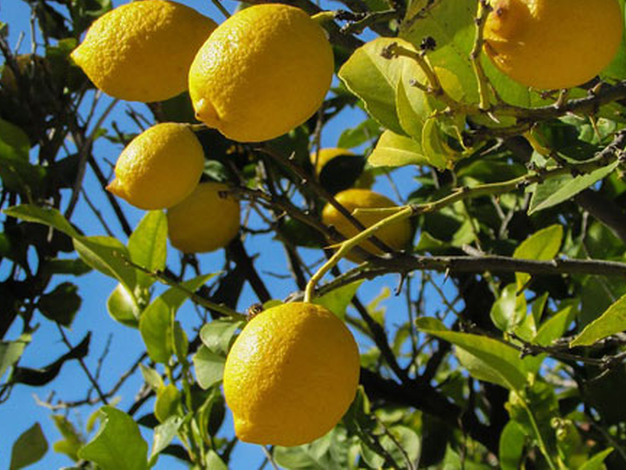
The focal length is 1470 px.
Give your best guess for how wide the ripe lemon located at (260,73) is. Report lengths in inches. My estimate is 2.6 inches.
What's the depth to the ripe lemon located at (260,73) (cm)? Depth: 74.8 centimeters.
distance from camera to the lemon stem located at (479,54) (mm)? The camera is 696 millimeters from the lemon stem located at (479,54).
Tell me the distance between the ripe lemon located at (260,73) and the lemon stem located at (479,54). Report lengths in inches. 4.7 inches
